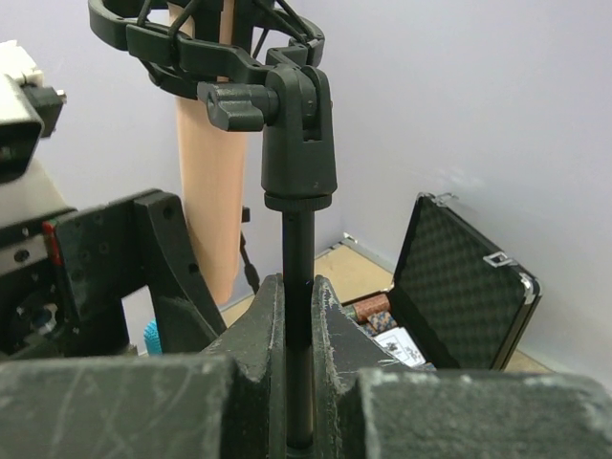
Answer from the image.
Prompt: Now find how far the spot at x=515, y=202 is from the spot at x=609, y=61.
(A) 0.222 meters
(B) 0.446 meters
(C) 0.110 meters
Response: (A) 0.222 meters

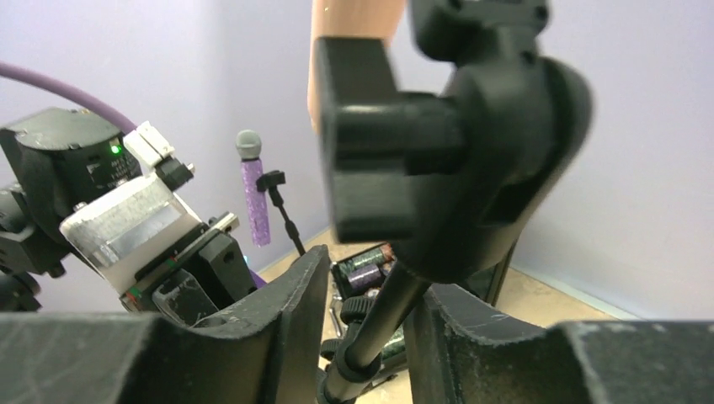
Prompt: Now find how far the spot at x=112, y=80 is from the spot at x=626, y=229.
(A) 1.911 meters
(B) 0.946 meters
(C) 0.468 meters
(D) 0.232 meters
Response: (B) 0.946 meters

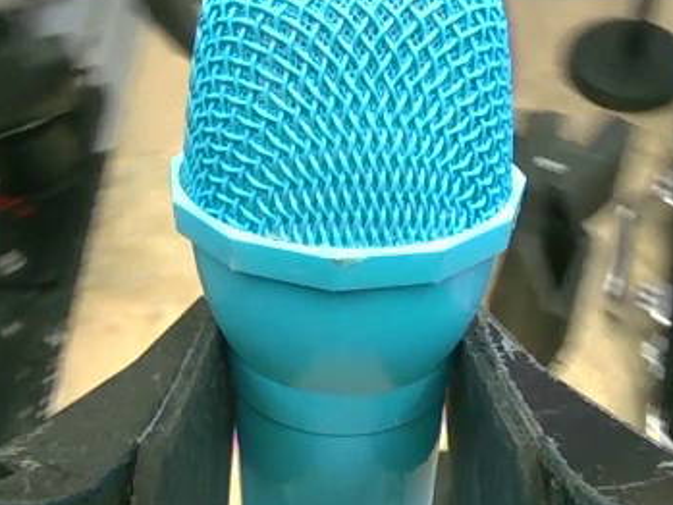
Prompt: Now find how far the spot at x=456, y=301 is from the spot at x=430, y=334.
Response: 0.006 meters

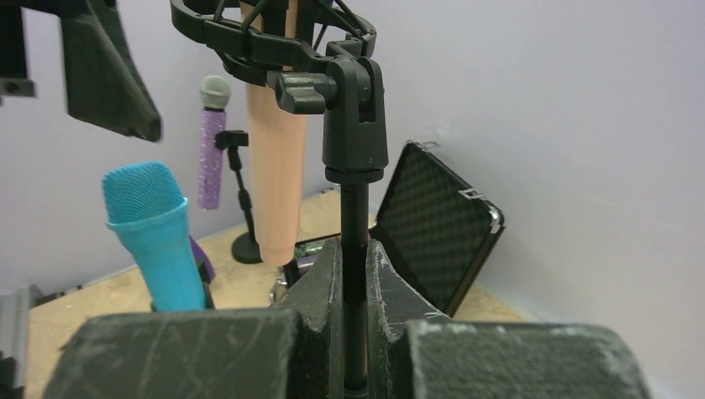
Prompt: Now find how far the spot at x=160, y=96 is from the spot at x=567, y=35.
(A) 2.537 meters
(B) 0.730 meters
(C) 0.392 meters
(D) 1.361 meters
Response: (B) 0.730 meters

